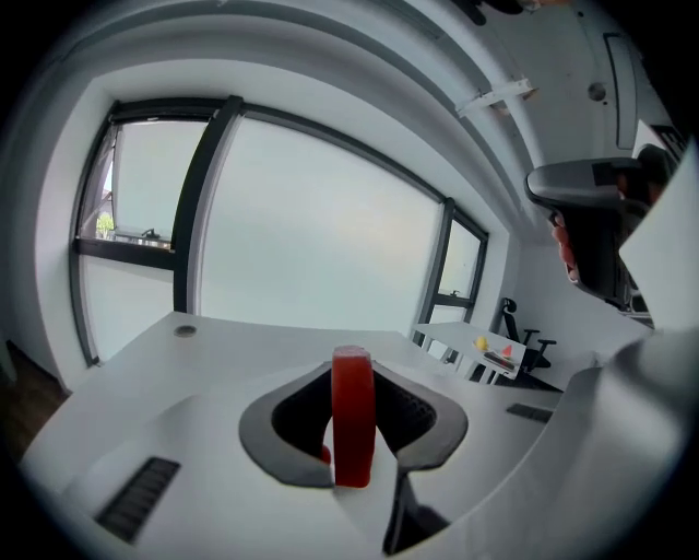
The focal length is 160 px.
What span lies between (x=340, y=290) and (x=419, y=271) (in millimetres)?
711

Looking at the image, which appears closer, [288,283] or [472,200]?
[288,283]

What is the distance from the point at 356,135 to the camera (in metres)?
0.757

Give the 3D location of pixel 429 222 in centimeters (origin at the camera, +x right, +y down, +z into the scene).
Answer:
(66.3, -48.1, 125.0)

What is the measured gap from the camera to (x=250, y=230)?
0.739 meters

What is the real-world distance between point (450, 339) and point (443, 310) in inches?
33.89

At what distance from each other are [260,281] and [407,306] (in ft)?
3.627

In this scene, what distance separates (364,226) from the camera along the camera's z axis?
1.005 metres

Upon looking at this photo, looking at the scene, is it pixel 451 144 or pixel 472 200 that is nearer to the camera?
pixel 451 144

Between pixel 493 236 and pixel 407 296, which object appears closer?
pixel 407 296

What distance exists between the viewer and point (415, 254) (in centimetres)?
124.3

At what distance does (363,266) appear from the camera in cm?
105.8

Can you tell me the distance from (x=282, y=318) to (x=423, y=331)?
794mm

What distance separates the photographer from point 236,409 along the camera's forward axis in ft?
0.674

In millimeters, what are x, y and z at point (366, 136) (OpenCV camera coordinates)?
(94, -811, 751)

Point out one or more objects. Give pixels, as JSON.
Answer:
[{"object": "meat", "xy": [353, 421]}]

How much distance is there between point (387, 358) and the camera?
19.45 inches

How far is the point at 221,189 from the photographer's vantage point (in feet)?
2.071
